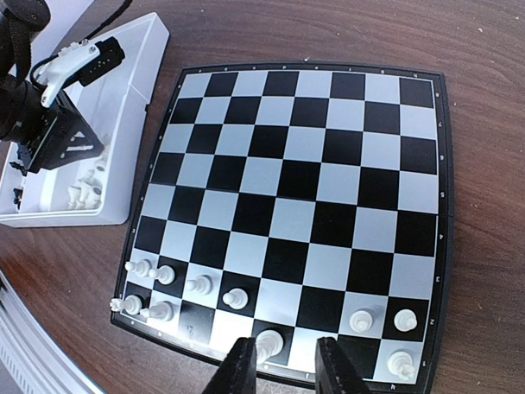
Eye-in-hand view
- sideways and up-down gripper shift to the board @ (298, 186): 1.2 cm right, then 0.1 cm up.
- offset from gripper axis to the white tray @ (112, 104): 22.4 cm left, then 6.3 cm up.
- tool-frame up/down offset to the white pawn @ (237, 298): 6.3 cm down.
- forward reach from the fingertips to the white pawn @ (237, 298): 9.2 cm.
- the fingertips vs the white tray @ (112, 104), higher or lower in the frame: Lower.
